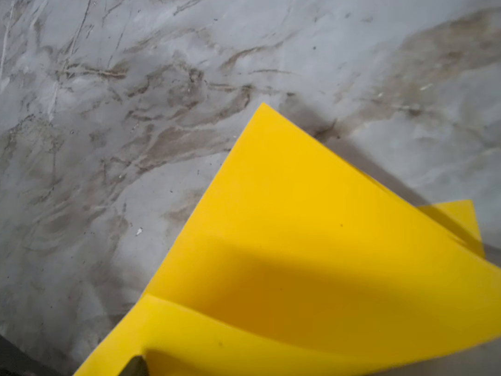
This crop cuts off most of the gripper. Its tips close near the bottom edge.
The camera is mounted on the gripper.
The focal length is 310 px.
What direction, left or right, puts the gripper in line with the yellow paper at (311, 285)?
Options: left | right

right

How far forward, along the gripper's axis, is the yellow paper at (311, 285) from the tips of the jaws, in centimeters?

1.7 cm

